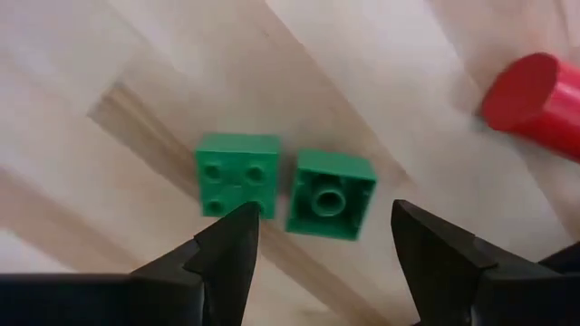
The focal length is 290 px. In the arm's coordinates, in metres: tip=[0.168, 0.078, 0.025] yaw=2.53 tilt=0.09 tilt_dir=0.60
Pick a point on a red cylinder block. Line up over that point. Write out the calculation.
Red cylinder block: pixel (535, 95)
Spot straight below the gripper: (320, 203)
Gap right in the picture ~ 0.070 m
Gap up in the picture ~ 0.043 m
Picture right, in the arm's axes = (cos(yaw), sin(yaw)) = (cos(2.53), sin(2.53)) = (-0.819, 0.574)
Picture up, in the arm's axes = (-sin(yaw), cos(yaw)) = (-0.574, -0.819)
Move = gap right * picture right + gap up * picture up = 0.070 * (-0.819, 0.574) + 0.043 * (-0.574, -0.819) = (-0.082, 0.005) m
Goal = tip + move = (0.168, 0.078) + (-0.082, 0.005) = (0.086, 0.083) m
Distance to move = sqrt((-0.082)**2 + 0.005**2) = 0.082 m
Lined up before the move (within 0.02 m)? 0.082 >= 0.02, so no
